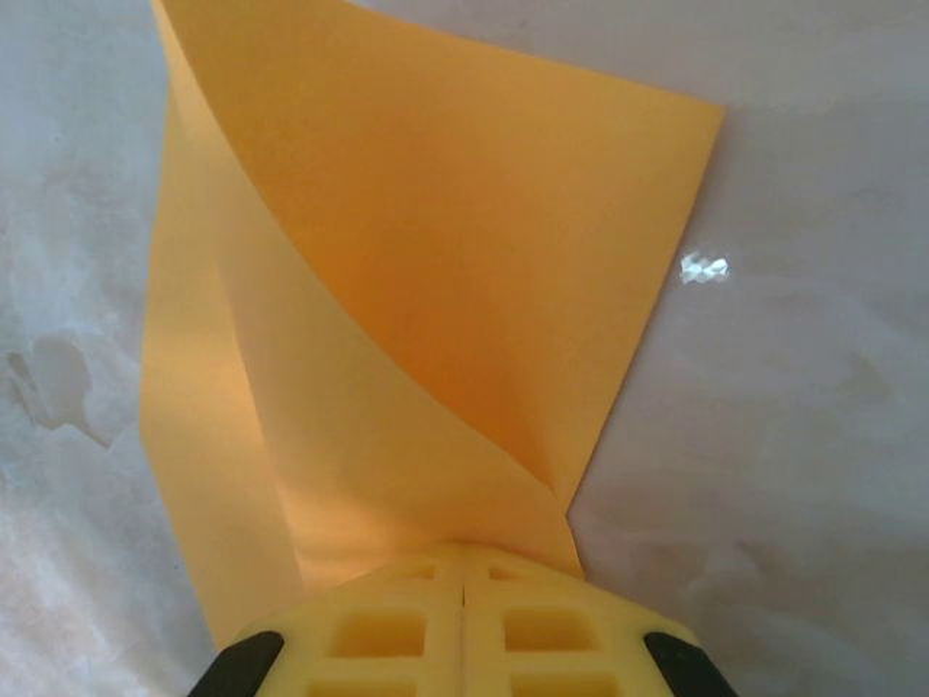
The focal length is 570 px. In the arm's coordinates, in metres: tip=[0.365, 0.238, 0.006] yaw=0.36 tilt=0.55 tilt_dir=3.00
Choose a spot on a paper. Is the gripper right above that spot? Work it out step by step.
Paper: at (437, 262)
Where the gripper would land: (468, 570)
Error right in the image ≈ -0.003 m
Error up in the image ≈ 0.050 m
Image right, in the arm's axes = (cos(yaw), sin(yaw)) = (cos(0.36), sin(0.36)) = (0.936, 0.352)
Image up, in the arm's axes = (-sin(yaw), cos(yaw)) = (-0.352, 0.936)
Move = error right · image right + error up · image up = -0.003 · (0.936, 0.352) + 0.050 · (-0.352, 0.936) = (-0.020, 0.046) m
Goal = tip + move = (0.365, 0.238) + (-0.020, 0.046) = (0.345, 0.284) m
Length of the move = √((-0.020)² + 0.046²) = 0.050 m
Lined up (within 0.02 m)? 0.050 ≥ 0.02, so no
